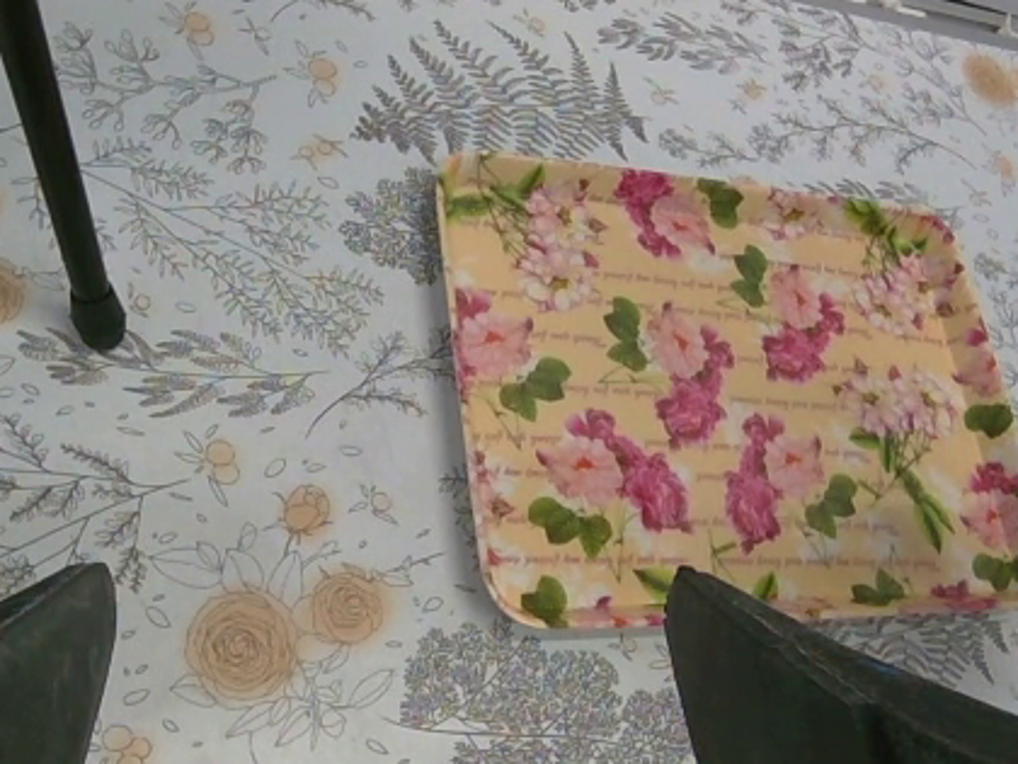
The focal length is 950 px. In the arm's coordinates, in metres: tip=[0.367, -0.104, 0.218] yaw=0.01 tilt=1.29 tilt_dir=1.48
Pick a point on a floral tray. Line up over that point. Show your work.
Floral tray: pixel (735, 382)
Spot straight below the gripper: (209, 742)
Gap right in the image ≈ 0.224 m
Gap up in the image ≈ 0.170 m
Image right, in the arm's axes = (cos(yaw), sin(yaw)) = (cos(0.01), sin(0.01)) = (1.000, 0.010)
Image up, in the arm's axes = (-sin(yaw), cos(yaw)) = (-0.010, 1.000)
Move = gap right × image right + gap up × image up = 0.224 × (1.000, 0.010) + 0.170 × (-0.010, 1.000) = (0.222, 0.172) m
New position = tip + move = (0.367, -0.104) + (0.222, 0.172) = (0.589, 0.068) m
Distance to move = √(0.222² + 0.172²) = 0.281 m
Already lined up (within 0.02 m)? 0.281 ≥ 0.02, so no
